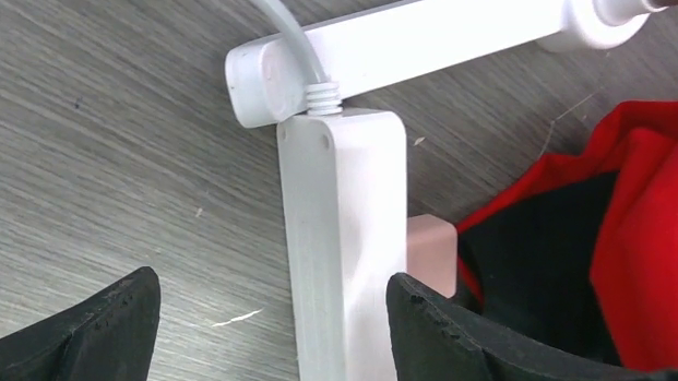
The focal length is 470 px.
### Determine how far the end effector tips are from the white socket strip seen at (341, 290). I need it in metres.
0.038 metres

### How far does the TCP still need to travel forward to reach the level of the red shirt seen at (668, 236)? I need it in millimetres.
25 millimetres

